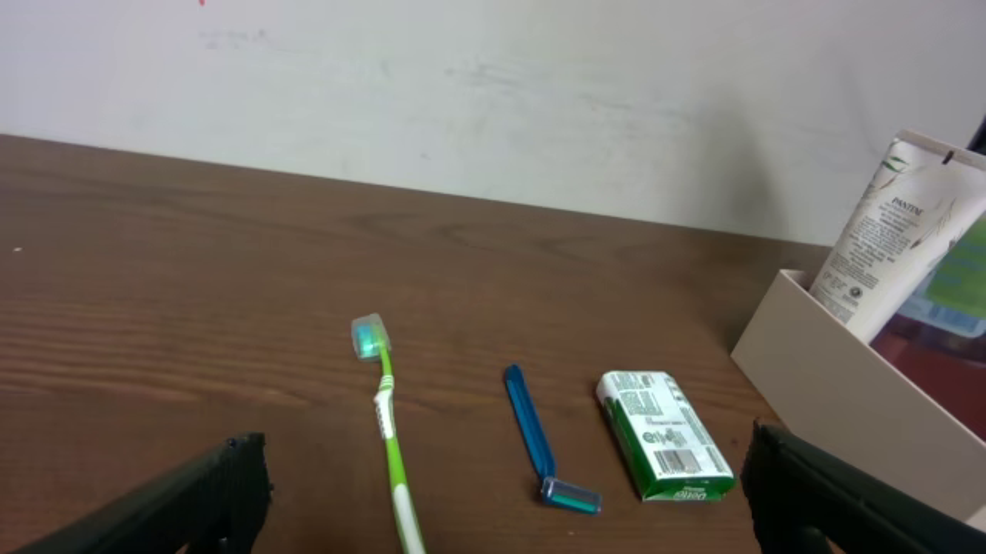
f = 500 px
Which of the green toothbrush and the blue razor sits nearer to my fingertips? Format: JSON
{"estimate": "blue razor"}
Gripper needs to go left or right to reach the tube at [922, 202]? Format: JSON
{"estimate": "right"}
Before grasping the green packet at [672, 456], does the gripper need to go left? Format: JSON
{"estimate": false}
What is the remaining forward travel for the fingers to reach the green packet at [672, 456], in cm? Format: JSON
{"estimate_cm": 14.6}
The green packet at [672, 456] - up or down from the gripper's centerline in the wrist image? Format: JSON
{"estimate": "down"}
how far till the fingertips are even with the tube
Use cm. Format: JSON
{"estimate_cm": 22.4}
